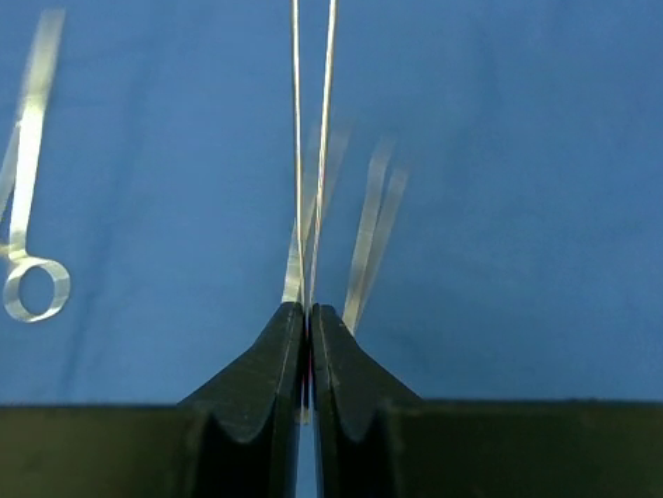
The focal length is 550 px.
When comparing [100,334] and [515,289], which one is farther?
[515,289]

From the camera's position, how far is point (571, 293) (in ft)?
0.995

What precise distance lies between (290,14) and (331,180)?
0.090m

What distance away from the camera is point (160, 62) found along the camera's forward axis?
27.9 cm

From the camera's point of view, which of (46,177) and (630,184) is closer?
(46,177)

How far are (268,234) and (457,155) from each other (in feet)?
0.359

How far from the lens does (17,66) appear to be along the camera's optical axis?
0.889 feet

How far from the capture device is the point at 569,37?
12.02 inches

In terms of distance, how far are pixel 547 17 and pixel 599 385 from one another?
203 mm

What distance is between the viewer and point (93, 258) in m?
0.274

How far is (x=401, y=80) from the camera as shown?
0.294 meters

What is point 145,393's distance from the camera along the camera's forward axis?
0.908 ft

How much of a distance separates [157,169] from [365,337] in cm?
13.8

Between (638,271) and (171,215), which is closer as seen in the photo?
(171,215)

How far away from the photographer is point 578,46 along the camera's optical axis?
306 mm

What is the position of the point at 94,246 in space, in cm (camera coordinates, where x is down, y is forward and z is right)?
(-0.1, 27.5, -12.0)

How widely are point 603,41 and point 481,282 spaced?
15.1 centimetres

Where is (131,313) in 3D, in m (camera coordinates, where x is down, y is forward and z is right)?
(0.033, 0.276, -0.102)

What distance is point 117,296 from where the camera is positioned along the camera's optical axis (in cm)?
27.6

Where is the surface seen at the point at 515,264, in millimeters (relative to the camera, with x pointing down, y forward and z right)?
(8, 300, 98)

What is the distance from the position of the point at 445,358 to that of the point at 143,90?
0.689 feet
